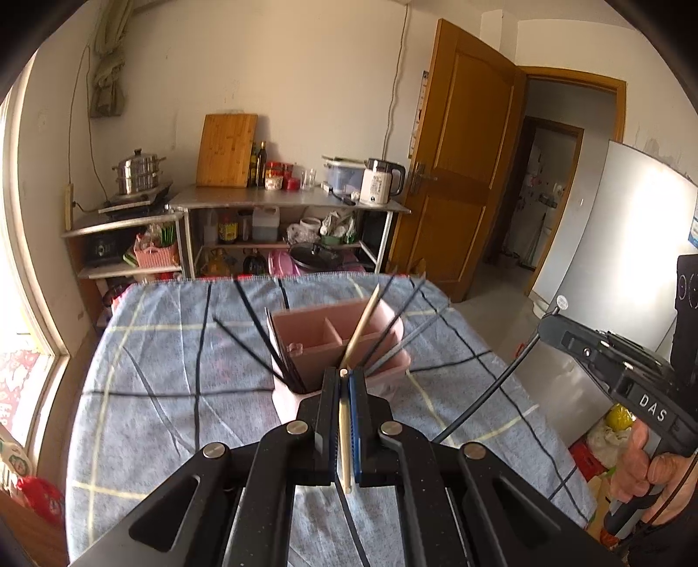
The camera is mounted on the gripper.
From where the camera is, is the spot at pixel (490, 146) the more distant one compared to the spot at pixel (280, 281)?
yes

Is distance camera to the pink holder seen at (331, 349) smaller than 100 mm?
no

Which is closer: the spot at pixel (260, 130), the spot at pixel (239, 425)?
the spot at pixel (239, 425)

